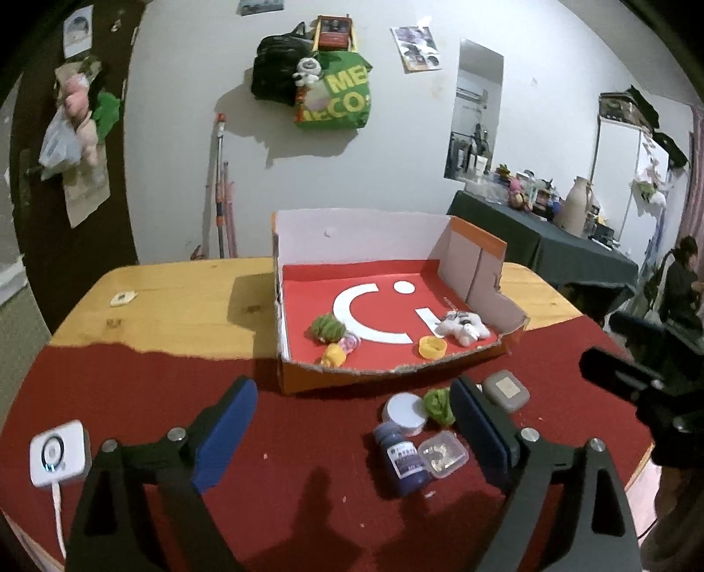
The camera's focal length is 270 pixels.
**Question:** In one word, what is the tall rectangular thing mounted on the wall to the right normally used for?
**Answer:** Reflection

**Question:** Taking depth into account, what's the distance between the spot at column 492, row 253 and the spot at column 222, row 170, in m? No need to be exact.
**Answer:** 1.19m

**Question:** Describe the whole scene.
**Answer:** Two dark robot arms reach over a wooden table partly covered by a dark red cloth, with a low open-topped cardboard box holding a few small items and more small objects in front of it. Behind the table is a pale wall with hanging bags, a mirror and some pictures, with a dark door on the left. On the right there is a cloth-covered table crowded with items, a white cabinet and a person in dark clothing.

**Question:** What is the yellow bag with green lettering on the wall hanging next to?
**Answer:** The bag is green with yellow lettering; it hangs beside a black bag.

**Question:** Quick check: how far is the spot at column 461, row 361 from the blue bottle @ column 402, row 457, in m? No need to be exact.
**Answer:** 0.13m

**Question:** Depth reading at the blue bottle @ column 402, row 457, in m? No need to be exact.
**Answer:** 0.16m

